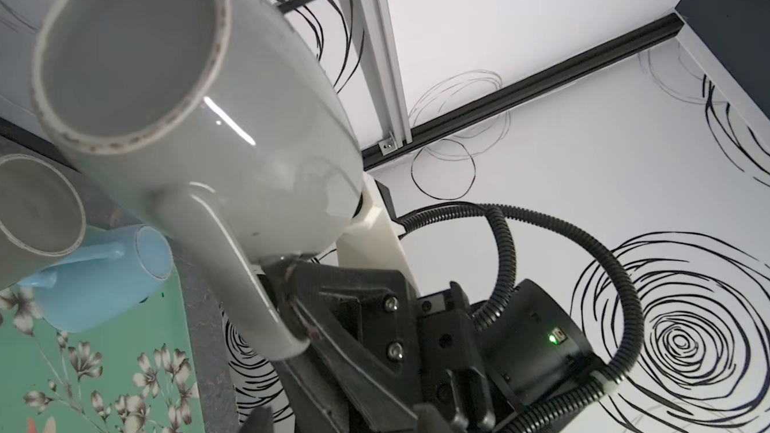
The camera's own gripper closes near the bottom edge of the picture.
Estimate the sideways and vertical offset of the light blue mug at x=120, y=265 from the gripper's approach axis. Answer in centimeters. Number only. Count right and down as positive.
-20.9, 12.7
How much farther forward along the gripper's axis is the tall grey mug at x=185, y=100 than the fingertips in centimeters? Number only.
2.4
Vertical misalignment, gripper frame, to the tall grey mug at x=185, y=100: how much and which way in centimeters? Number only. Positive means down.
-6.8
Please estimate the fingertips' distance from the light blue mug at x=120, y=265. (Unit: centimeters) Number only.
34.4
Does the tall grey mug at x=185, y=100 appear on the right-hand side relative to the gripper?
no
